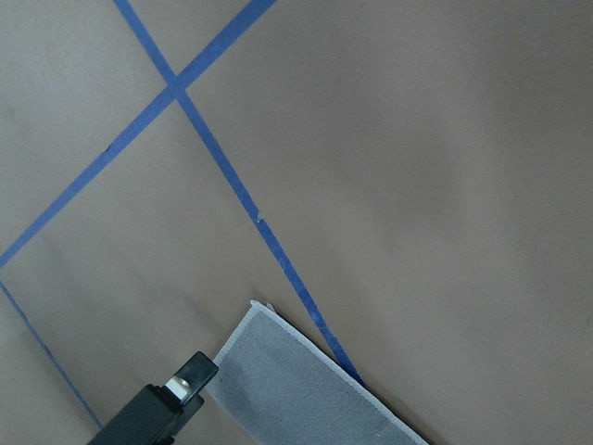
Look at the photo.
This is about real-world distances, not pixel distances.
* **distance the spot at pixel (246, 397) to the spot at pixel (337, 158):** 23.6cm.
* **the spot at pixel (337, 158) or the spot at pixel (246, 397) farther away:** The spot at pixel (246, 397).
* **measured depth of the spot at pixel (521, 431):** 26.5cm.
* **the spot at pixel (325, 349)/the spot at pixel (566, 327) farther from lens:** The spot at pixel (325, 349).
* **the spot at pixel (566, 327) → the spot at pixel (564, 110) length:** 11.7cm.
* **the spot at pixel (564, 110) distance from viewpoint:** 19.6cm.
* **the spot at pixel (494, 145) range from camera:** 21.5cm.
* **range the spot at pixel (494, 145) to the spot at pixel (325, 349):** 18.3cm.
